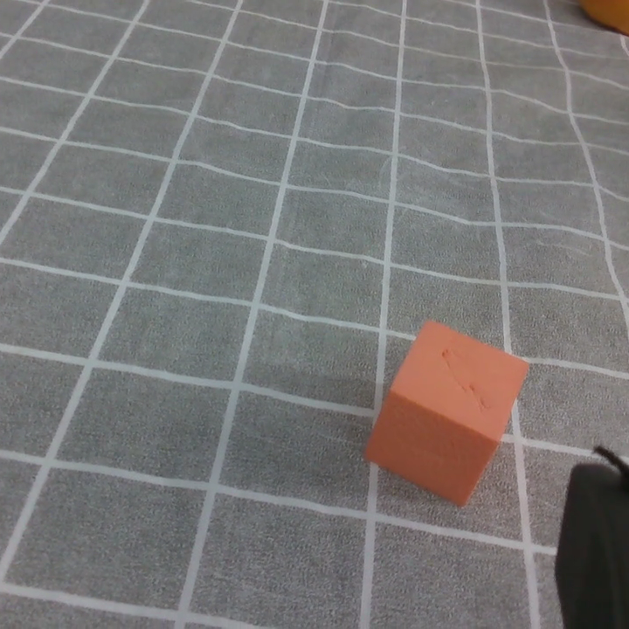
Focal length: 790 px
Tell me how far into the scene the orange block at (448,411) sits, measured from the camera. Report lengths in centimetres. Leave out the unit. 21.6
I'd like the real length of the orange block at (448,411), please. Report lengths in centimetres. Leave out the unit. 4.6
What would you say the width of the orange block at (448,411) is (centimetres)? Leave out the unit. 3.3
